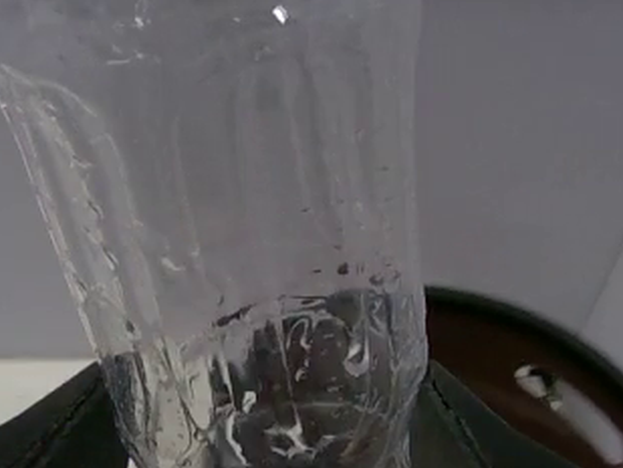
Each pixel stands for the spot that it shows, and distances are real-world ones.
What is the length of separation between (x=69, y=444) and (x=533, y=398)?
292 millimetres

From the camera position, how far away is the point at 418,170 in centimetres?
54.3

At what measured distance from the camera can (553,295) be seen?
2.078 feet

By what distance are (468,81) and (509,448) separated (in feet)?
1.403

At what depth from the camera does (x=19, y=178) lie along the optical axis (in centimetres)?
51.6

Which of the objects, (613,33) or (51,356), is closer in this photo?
(613,33)

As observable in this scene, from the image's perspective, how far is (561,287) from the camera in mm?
627

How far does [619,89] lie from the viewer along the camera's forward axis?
515 mm

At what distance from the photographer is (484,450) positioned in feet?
0.321

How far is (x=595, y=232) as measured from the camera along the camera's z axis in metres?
0.593

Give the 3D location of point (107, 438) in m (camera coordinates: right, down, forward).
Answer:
(-0.034, 0.034, 0.127)

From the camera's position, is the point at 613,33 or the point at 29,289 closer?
the point at 613,33

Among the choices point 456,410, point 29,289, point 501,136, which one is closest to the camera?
point 456,410

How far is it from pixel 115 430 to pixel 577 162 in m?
0.477

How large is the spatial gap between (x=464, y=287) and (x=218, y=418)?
0.510 m

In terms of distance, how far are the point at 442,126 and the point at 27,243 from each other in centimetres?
29.6

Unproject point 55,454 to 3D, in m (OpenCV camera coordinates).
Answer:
(-0.033, 0.029, 0.100)

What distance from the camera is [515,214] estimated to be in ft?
1.886

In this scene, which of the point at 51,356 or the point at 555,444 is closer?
the point at 555,444

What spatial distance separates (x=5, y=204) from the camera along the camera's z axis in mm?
529

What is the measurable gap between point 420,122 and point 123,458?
40.8 centimetres

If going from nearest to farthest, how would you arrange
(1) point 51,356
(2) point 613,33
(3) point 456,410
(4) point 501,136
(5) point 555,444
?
(3) point 456,410 < (5) point 555,444 < (2) point 613,33 < (4) point 501,136 < (1) point 51,356

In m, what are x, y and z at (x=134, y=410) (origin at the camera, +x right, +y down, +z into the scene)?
(-0.029, 0.029, 0.129)
